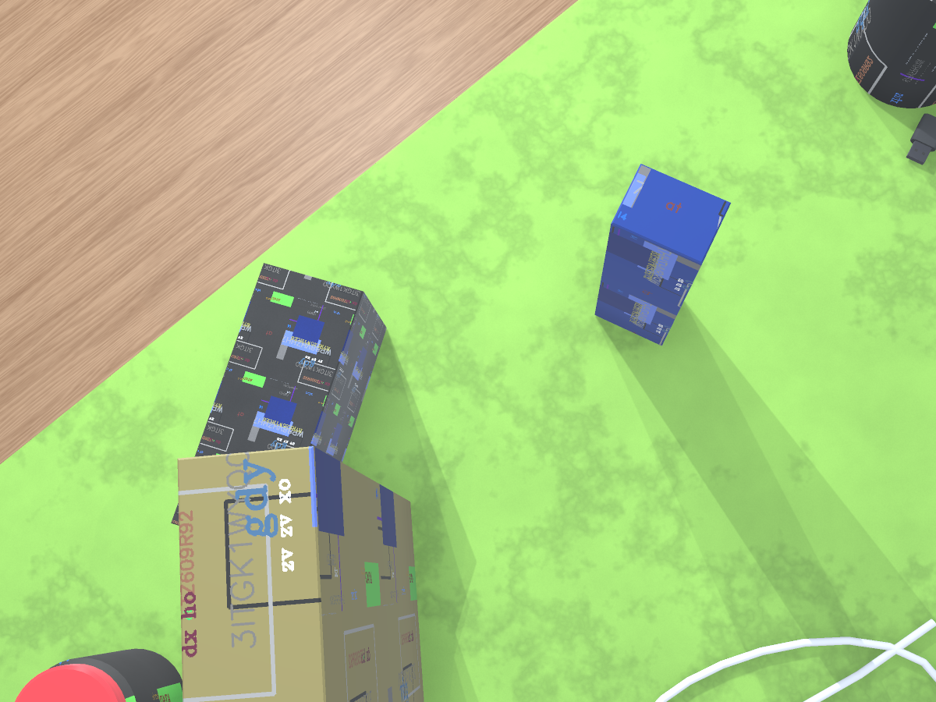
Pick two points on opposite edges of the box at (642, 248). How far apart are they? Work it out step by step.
Physical size ≈ 4.9 cm
Edges: (609, 233), (696, 274)
Size in the image = sqrt((696 - 609)^2 + (274 - 233)^2) = 96 px
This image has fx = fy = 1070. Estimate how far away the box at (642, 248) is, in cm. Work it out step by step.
Depth = focal length * physical size / size in the image = 1070 * 4.9 / 96 = 54.6 cm
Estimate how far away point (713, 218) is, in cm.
53.2
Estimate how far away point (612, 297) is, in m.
0.660
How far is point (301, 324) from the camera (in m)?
0.635
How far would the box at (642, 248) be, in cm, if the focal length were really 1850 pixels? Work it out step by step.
Depth = focal length * physical size / size in the image = 1850 * 4.9 / 96 = 94.4 cm
